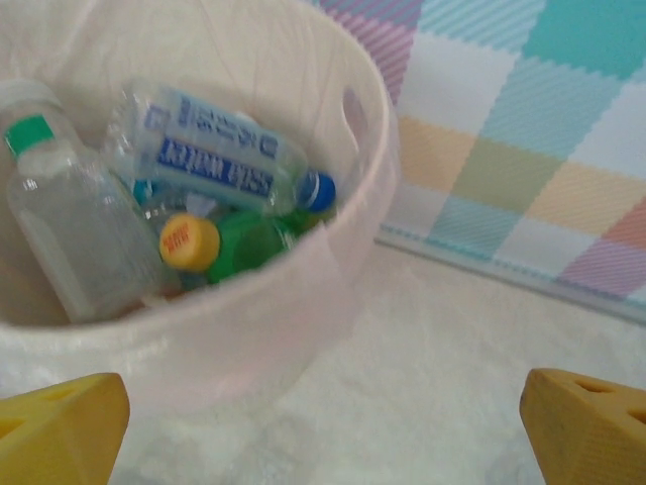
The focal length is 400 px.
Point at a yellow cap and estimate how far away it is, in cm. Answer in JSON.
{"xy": [189, 239], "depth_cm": 21.4}
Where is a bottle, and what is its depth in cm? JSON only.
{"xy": [169, 136], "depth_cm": 22.8}
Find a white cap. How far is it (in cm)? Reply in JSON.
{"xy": [16, 91], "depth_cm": 24.9}
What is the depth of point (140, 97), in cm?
22.4
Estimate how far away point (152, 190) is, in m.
0.317
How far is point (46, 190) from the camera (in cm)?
23.2
